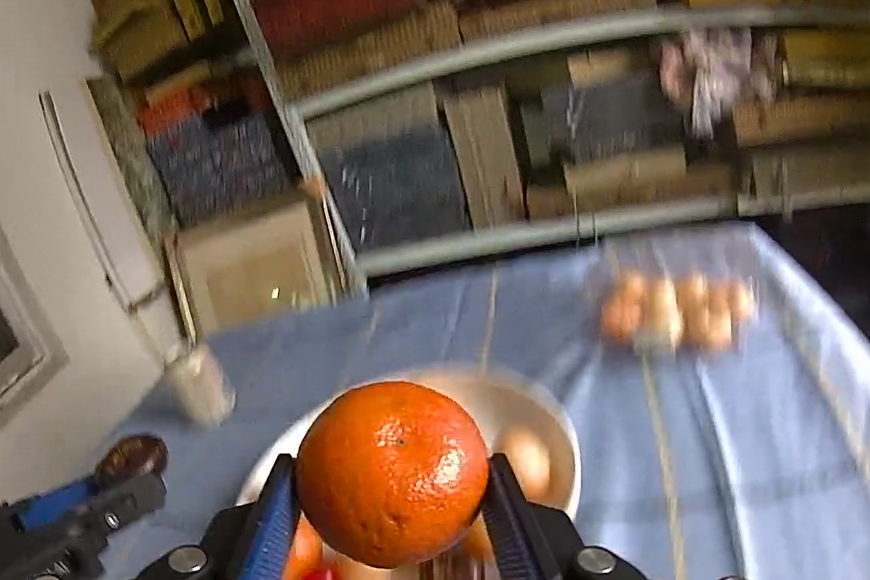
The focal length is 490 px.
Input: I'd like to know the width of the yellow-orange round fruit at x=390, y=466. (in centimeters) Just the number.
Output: 4
